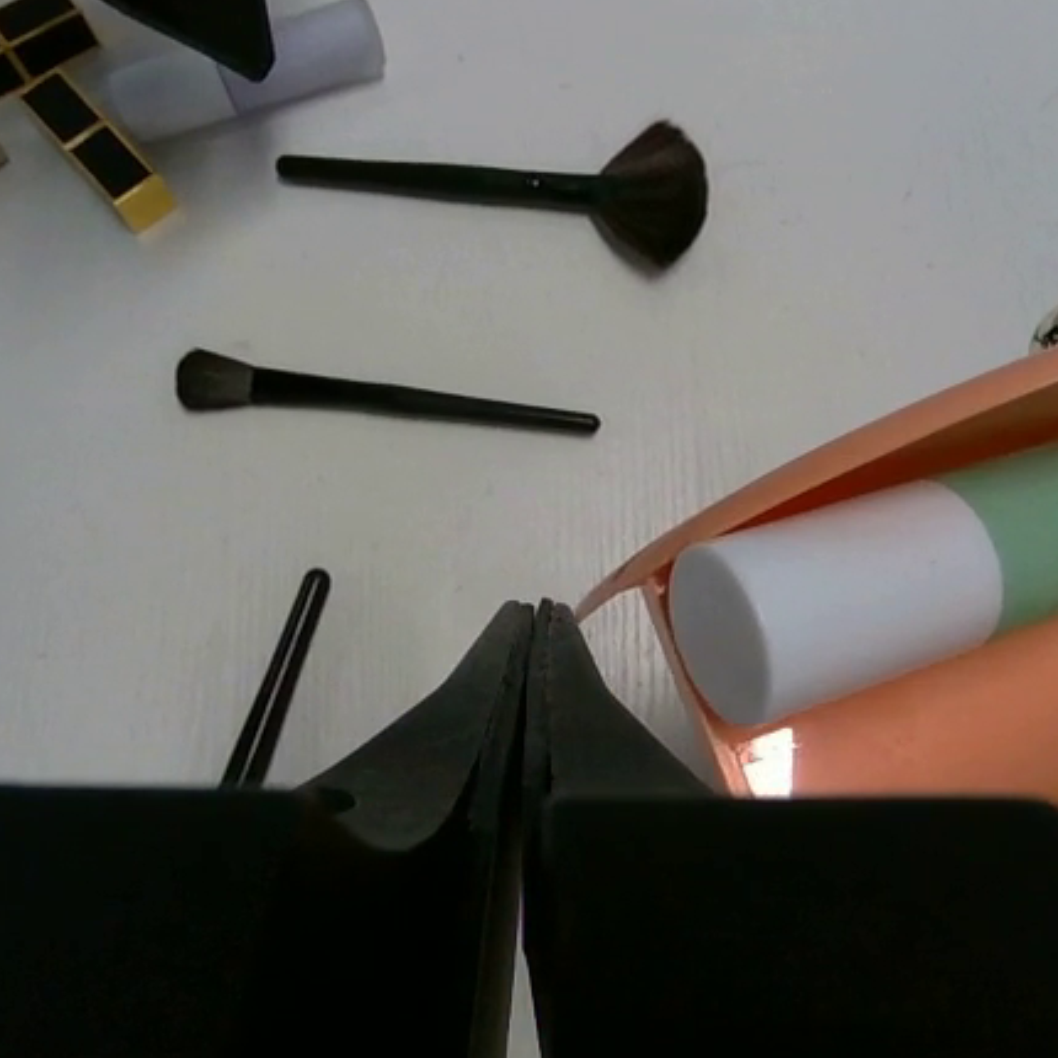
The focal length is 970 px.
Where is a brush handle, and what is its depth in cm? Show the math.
Pixel: (271, 385)
Opposite edges: (255, 386), (598, 418)
Span in pixels = sqrt((598 - 255)^2 + (418 - 386)^2) = 344 px
Actual span: about 14.0 cm
Depth = focal length * actual span / span in pixels = 970 * 14.0 / 344 = 39.5 cm
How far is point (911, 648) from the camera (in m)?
0.154
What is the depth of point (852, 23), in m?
0.461
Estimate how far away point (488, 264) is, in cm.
41.6
